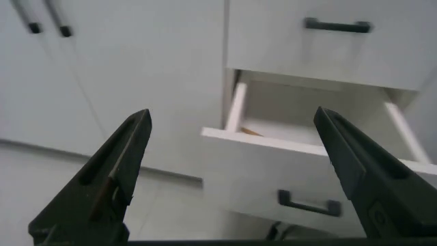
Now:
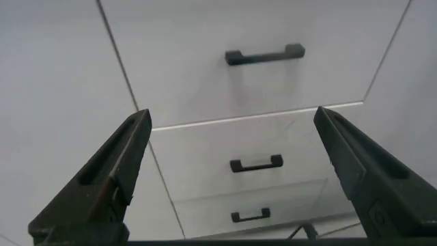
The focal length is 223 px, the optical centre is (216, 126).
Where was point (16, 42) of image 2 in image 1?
out of view
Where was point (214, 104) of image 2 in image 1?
[285, 59]
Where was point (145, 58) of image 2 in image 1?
[253, 10]
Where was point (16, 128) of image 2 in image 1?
[156, 38]
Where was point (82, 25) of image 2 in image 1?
out of view
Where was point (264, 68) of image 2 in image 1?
[331, 40]
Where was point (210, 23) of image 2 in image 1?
out of view
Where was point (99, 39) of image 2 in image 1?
out of view
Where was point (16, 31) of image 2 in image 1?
out of view
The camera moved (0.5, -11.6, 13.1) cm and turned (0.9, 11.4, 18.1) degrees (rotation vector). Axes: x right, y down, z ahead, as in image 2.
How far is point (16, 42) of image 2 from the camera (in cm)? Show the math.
Same point in image 1: out of view, so can't triangulate
Depth: about 22.5 cm
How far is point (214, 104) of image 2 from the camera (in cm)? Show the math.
Same point in image 1: (285, 59)
Lens distortion: small
Without the rotation = (285, 59) rotated by (-0.9, -11.4, -18.1) degrees = (217, 54)
Parallax in y = 54 - 104 = -50 px
Pixels from centre = 54 - 126 = -72 px
Depth = (focal length * move down - pixels from centre * move ahead) / parallax = (223 * (-11.6) - (-72) * 13.1) / (-50) = (-2586.8 - (-943.2)) / (-50) = -1643.6 / (-50) = 32.9 cm
